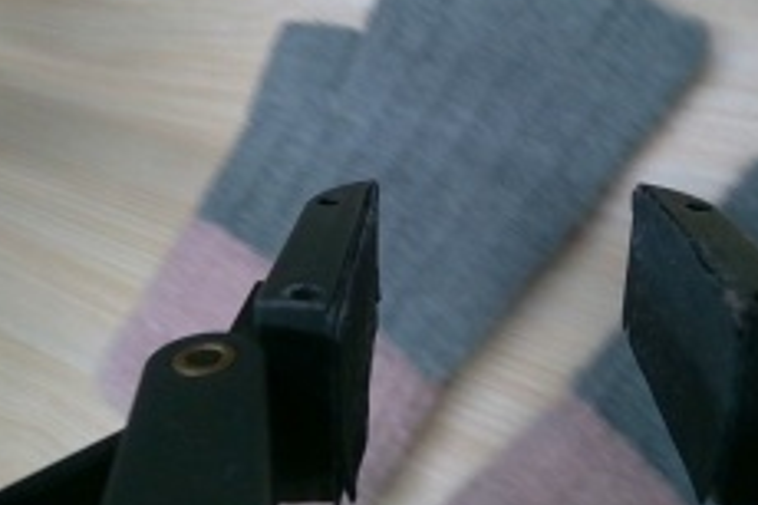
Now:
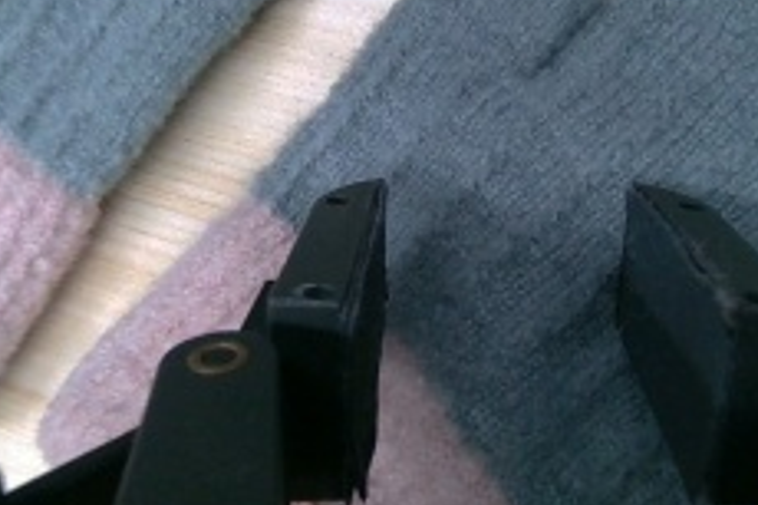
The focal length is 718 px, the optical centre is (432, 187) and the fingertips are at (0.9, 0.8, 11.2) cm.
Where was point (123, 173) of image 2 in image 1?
[463, 363]
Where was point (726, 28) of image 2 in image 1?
out of view
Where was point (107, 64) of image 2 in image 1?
[451, 274]
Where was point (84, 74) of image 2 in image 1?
[433, 281]
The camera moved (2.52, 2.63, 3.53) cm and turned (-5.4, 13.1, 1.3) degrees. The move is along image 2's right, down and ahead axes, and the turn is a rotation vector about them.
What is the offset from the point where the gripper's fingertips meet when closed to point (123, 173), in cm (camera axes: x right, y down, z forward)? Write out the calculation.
Same point in image 1: (463, 363)
Lens distortion: small
Without the rotation = (463, 363) rotated by (5.4, -13.1, -1.3) degrees = (301, 296)
Parallax in x = 301 - 123 = 178 px
Pixels from centre = 301 - 432 = -131 px
Depth = (focal length * move right - pixels from centre * move ahead) / parallax = (718 * 2.52 - (-131) * 3.53) / 178 = (1809.36 - (-462.43)) / 178 = 2271.79 / 178 = 12.8 cm
Right of the camera = (x - centre x) * depth / focal length = (123 - 432) * 12.8 / 718 = -5.5 cm
Down from the camera = (y - centre y) * depth / focal length = (173 - 187) * 12.8 / 718 = -0.2 cm
Offset = (right, down, depth) - fingertips = (-5.5, -0.2, 12.8) - (0.9, 0.8, 11.2) = (-6.4, -1.0, 1.6) cm
Is that point where the fingertips would close? no
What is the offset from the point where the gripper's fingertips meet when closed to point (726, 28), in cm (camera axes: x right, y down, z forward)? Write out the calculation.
Same point in image 1: out of view, so can't triangulate
Estimated depth ~ 11.8 cm
Right of the camera = (x - centre x) * depth / focal length = (726 - 432) * 11.8 / 718 = 4.8 cm
Down from the camera = (y - centre y) * depth / focal length = (28 - 187) * 11.8 / 718 = -2.6 cm
Offset = (right, down, depth) - fingertips = (4.8, -2.6, 11.8) - (0.9, 0.8, 11.2) = (3.9, -3.4, 0.6) cm
Is that point where the fingertips would close? no
